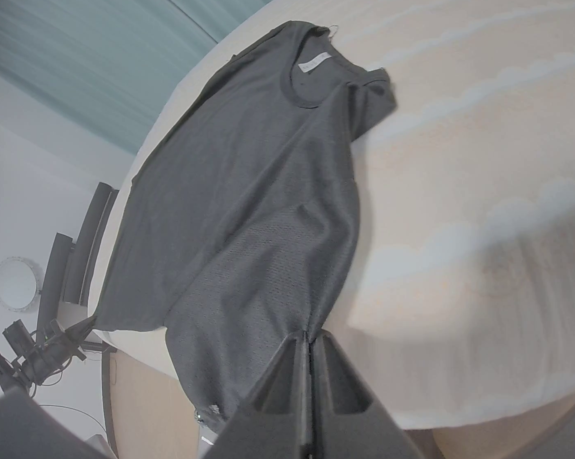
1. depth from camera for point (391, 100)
approx. 11.2 cm
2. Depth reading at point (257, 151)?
approx. 17.2 cm
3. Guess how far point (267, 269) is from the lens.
approx. 11.7 cm
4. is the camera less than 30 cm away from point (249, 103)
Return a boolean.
true
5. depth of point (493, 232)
approx. 6.3 cm
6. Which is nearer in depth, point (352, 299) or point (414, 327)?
point (414, 327)
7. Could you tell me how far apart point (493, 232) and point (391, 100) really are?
approx. 10.0 cm
